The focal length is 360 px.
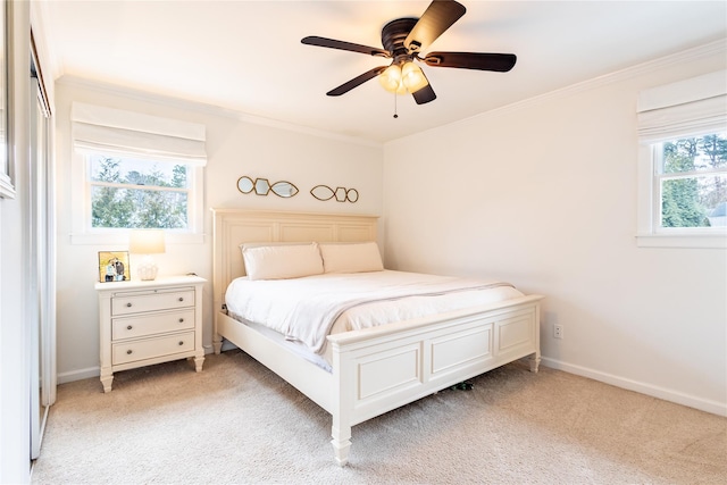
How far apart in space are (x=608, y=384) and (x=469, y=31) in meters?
2.79

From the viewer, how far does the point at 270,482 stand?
169 cm

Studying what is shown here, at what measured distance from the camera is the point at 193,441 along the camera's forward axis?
2.01 meters

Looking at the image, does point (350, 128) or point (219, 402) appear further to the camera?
point (350, 128)

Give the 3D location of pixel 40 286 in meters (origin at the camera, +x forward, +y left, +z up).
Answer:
(2.10, 1.89, -0.26)

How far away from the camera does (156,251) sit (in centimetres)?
290

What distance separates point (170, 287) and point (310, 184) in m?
1.92

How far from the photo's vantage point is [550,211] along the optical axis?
317 centimetres

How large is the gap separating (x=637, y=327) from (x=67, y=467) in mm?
3676

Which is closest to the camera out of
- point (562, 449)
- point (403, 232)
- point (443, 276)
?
point (562, 449)

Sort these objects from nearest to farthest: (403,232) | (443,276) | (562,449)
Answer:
(562,449) → (443,276) → (403,232)

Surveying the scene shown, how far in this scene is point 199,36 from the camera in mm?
2260

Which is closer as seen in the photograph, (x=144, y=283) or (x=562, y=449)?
(x=562, y=449)

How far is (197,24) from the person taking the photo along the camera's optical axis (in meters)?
2.14

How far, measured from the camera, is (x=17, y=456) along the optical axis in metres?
1.22

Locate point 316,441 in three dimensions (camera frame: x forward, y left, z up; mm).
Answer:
(2014, 264, -1115)

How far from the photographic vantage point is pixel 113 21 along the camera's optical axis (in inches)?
83.0

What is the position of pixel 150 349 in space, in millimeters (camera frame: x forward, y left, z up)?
(2814, 1670, -837)

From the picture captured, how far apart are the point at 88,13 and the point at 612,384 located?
4324 mm

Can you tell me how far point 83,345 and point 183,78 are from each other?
7.53 ft

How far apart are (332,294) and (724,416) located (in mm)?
2653

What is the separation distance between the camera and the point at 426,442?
2.00m

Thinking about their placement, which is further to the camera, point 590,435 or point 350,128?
point 350,128
